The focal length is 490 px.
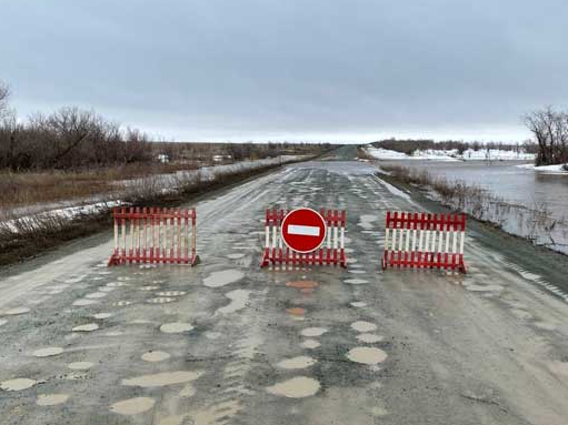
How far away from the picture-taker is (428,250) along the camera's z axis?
9896 millimetres

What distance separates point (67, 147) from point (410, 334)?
49.5 m

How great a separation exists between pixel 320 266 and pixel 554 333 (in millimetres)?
4468

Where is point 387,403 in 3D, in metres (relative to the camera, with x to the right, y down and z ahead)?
(0.90, 1.66, 4.14)

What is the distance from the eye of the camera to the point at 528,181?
4230 centimetres

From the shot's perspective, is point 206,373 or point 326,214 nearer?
point 206,373

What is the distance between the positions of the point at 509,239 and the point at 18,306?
11.5m

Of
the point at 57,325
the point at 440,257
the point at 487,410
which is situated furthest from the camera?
the point at 440,257

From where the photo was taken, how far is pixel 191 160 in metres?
67.2

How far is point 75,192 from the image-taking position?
85.7ft

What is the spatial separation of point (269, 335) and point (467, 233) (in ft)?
31.3

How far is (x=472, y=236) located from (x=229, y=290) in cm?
804

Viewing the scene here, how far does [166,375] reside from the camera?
480 centimetres

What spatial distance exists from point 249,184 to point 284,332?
26.0 m

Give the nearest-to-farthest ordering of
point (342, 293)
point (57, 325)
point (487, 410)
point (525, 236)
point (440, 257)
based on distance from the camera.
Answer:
point (487, 410), point (57, 325), point (342, 293), point (440, 257), point (525, 236)

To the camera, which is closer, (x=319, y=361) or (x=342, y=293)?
(x=319, y=361)

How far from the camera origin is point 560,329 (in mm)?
5936

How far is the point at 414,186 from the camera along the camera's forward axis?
29828 millimetres

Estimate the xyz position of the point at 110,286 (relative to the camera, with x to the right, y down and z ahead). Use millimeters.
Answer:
(-2708, 1183, 8082)

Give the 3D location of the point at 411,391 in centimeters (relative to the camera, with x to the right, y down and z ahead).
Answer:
(117, 164, 436)

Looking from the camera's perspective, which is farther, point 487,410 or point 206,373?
point 206,373

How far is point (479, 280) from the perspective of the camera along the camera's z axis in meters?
8.41

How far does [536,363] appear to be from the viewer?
4.90 metres
